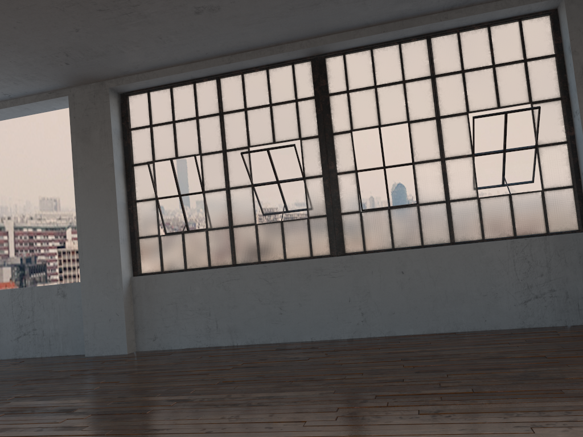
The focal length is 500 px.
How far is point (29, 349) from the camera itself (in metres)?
6.36

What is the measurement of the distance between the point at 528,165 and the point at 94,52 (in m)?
4.70

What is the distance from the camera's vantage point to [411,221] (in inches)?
212

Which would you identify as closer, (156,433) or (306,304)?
(156,433)

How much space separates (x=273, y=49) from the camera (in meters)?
5.58

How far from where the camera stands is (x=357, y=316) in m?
5.40

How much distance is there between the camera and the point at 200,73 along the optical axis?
589 cm

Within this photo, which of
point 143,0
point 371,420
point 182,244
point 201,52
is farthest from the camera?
point 182,244

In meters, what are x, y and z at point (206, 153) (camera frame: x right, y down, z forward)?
(-1.01, -0.94, 5.98)

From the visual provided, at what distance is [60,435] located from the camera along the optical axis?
9.28 ft

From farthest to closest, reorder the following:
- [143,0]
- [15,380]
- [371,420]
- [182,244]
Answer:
[182,244] → [15,380] → [143,0] → [371,420]

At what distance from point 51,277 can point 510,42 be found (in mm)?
8893

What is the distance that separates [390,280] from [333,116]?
6.28 ft

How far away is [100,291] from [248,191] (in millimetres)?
2114

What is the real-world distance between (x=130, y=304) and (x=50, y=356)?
1.31m

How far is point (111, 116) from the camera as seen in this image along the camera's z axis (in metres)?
6.05

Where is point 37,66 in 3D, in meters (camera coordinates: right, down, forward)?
(-2.77, -1.81, 5.51)

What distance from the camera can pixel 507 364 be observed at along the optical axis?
11.5 feet

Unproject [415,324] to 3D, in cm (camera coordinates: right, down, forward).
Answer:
(129, 96, 526)

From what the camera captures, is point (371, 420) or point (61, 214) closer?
point (371, 420)

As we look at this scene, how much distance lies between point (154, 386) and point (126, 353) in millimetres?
2090

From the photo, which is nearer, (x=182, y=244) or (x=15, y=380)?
(x=15, y=380)

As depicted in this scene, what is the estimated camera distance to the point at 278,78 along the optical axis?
19.1 ft
